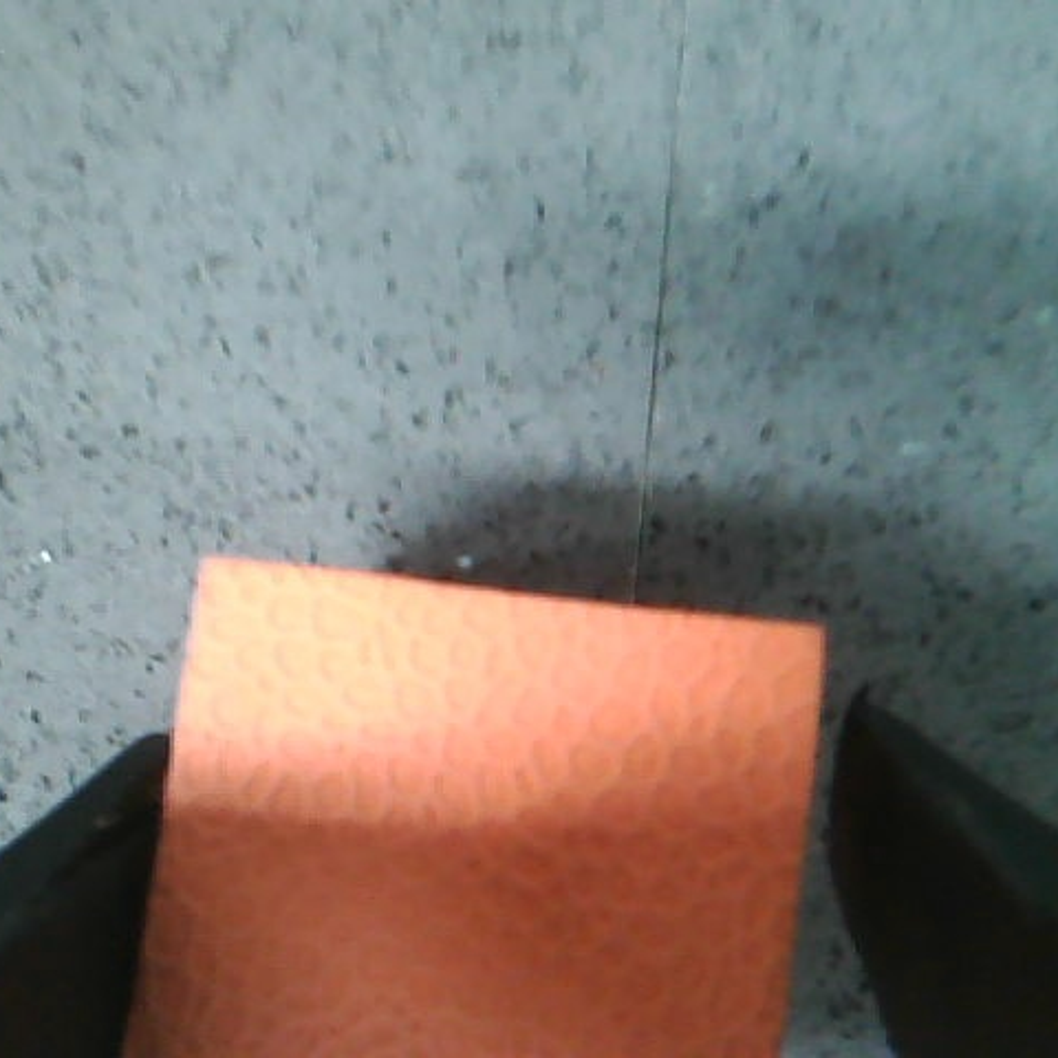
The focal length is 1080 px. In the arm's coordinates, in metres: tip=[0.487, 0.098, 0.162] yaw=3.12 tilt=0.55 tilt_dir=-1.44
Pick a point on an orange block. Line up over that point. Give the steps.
Orange block: at (477, 821)
Spot straight below the gripper: (519, 801)
Offset right in the image ≈ -0.002 m
Offset up in the image ≈ 0.000 m
Image right, in the arm's axes = (cos(yaw), sin(yaw)) = (cos(3.12), sin(3.12)) = (-1.000, 0.022)
Image up, in the arm's axes = (-sin(yaw), cos(yaw)) = (-0.022, -1.000)
Move = offset right × image right + offset up × image up = -0.002 × (-1.000, 0.022) + 0.000 × (-0.022, -1.000) = (0.002, 0.000) m
New position = tip + move = (0.487, 0.098) + (0.002, 0.000) = (0.489, 0.098) m
Length of the move = √(0.002² + 0.000²) = 0.002 m
Already lined up (within 0.02 m)? 0.002 < 0.02, so yes
